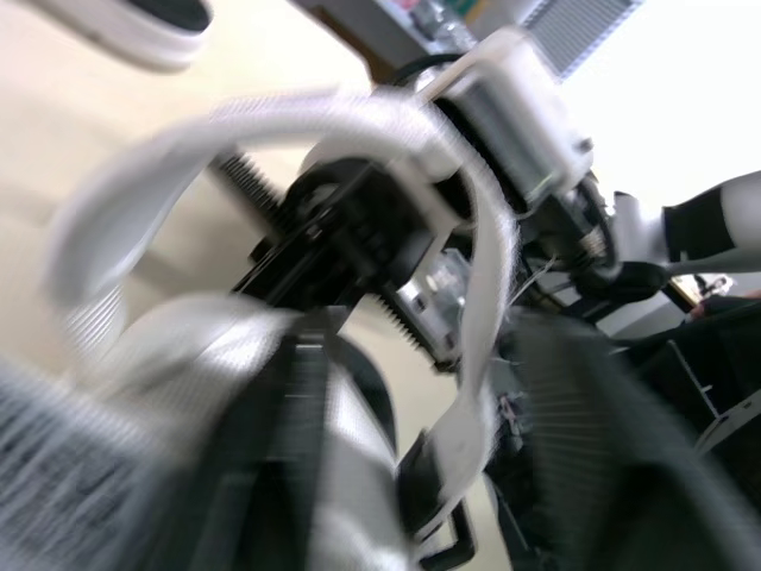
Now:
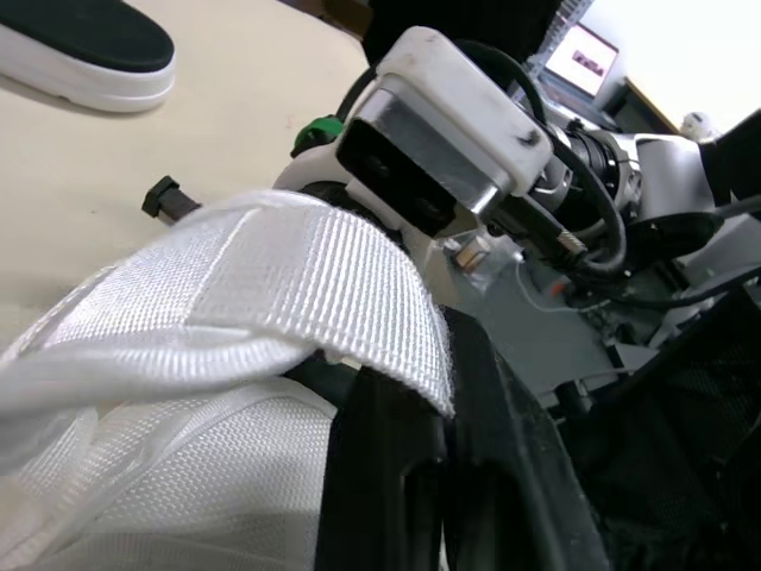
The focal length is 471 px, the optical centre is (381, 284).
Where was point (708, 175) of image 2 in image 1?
[667, 233]
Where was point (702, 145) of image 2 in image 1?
[664, 207]
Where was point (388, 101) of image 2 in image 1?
[476, 83]
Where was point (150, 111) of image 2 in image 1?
[176, 70]
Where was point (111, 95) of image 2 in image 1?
[143, 45]
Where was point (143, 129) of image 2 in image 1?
[167, 85]
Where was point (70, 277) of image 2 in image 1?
hidden
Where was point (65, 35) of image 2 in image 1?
out of view
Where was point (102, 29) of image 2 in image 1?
out of view
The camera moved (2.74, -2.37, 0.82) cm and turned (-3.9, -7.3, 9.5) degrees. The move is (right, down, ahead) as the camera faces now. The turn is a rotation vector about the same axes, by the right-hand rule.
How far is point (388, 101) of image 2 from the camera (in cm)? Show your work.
Same point in image 1: (476, 83)
Lens distortion: small
Without the rotation = (476, 83) rotated by (3.9, 7.3, -9.5) degrees = (504, 18)
Disparity in x = 504 − 388 = 116 px
Pixels from centre = 504 − 381 = 123 px
Depth = (focal length × move right − pixels from centre × move ahead) ÷ disparity = (471 × 2.74 − 123 × 0.82) ÷ 116 = (1290.54 − 100.86) ÷ 116 = 1189.68 ÷ 116 = 10.3 cm
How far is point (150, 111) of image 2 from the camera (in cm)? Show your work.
Same point in image 1: (176, 70)
Lens distortion: small
Without the rotation = (176, 70) rotated by (3.9, 7.3, -9.5) degrees = (205, 74)
Disparity in x = 205 − 150 = 55 px
Pixels from centre = 205 − 381 = -176 px
Depth = (focal length × move right − pixels from centre × move ahead) ÷ disparity = (471 × 2.74 − (-176) × 0.82) ÷ 55 = (1290.54 − (-144.32)) ÷ 55 = 1434.86 ÷ 55 = 26.1 cm
